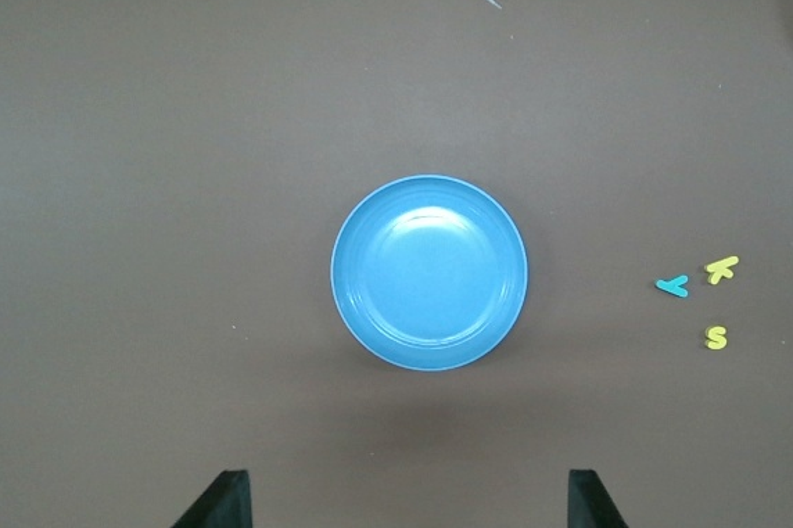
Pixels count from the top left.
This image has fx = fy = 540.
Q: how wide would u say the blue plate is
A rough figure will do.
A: 20cm
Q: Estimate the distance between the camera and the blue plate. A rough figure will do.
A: 56cm
